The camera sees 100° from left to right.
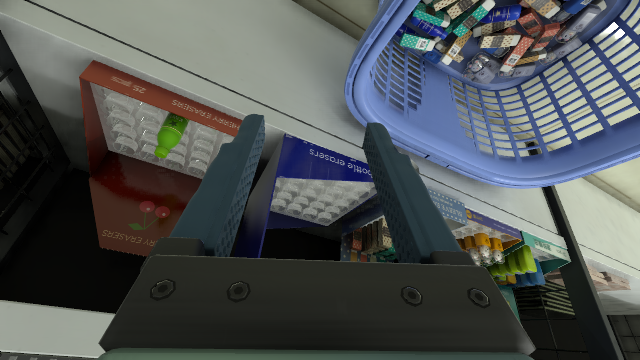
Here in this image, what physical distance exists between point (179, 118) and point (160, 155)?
4.6cm

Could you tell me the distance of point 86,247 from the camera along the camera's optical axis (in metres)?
0.438

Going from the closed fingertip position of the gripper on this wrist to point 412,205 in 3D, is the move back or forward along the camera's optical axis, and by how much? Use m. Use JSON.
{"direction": "back", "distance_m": 0.066}

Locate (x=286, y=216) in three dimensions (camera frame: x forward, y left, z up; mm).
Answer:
(517, 64, -70)

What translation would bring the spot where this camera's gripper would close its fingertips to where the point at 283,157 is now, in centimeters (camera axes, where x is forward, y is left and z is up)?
(15.3, 4.0, -0.3)

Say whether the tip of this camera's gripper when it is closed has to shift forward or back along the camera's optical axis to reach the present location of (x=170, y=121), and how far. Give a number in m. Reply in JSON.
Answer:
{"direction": "forward", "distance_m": 0.123}

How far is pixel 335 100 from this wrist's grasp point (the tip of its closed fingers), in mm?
258

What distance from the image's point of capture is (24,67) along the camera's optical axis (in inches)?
11.28

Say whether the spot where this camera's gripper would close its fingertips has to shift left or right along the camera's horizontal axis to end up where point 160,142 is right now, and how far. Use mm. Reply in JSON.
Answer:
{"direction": "left", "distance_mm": 163}

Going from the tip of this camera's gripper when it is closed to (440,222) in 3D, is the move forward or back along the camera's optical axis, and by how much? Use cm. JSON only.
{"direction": "back", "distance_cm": 7.2}

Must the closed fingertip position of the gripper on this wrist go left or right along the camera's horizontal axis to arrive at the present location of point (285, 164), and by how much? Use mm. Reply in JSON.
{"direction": "left", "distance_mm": 37}

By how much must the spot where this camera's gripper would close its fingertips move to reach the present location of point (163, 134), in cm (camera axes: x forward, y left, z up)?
(11.5, 16.0, 1.7)

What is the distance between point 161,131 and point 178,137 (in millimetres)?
17

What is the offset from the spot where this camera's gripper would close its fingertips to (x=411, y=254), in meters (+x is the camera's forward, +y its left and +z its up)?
(-0.077, -0.033, -0.054)

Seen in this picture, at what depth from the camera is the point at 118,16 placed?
0.290 metres

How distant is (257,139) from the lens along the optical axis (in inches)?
5.51

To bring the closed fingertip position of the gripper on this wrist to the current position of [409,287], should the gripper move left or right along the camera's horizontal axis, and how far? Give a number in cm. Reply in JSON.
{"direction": "right", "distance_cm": 2.3}

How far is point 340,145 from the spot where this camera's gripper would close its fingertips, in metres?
0.207

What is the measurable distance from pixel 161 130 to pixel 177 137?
16mm

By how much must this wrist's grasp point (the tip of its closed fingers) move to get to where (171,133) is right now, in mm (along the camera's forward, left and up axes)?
(118, 153, 19)
